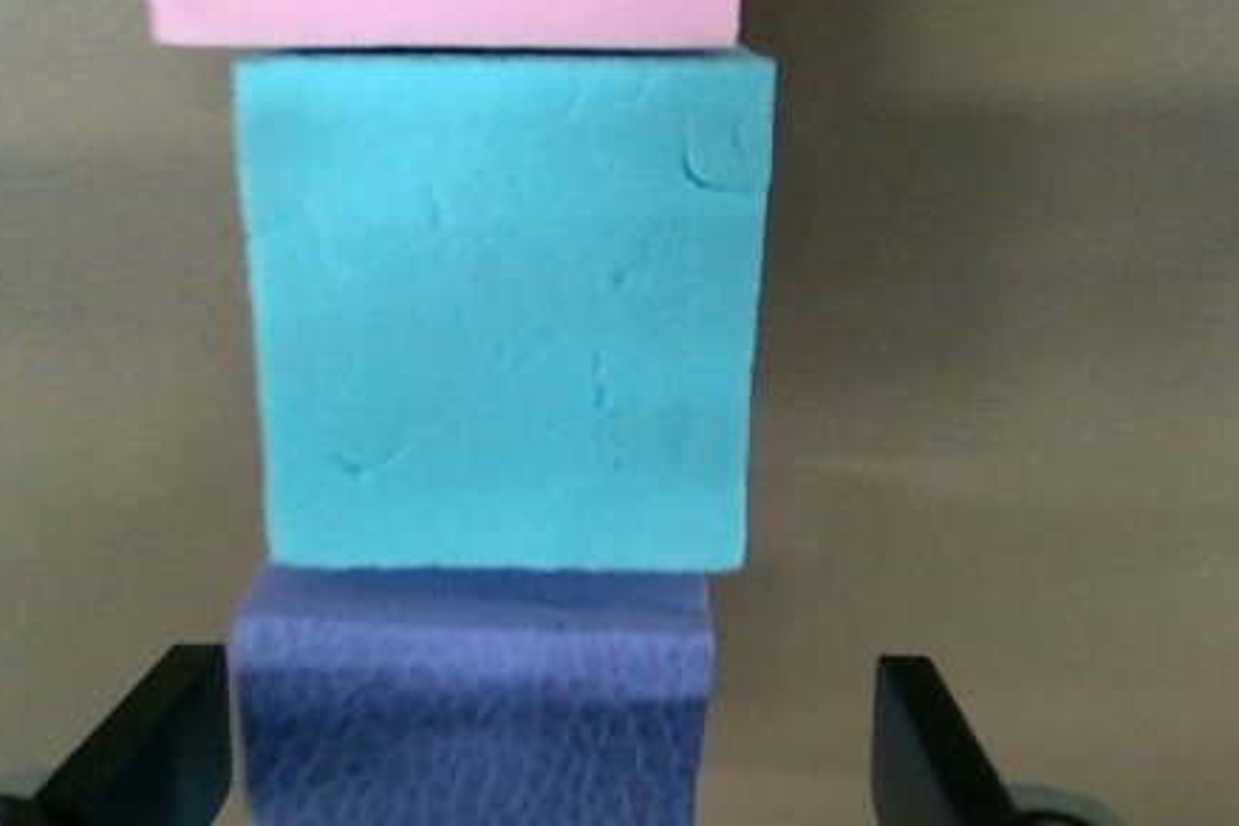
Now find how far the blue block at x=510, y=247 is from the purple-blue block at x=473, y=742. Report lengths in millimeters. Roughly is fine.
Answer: 65
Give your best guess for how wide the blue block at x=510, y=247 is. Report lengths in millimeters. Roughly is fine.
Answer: 57
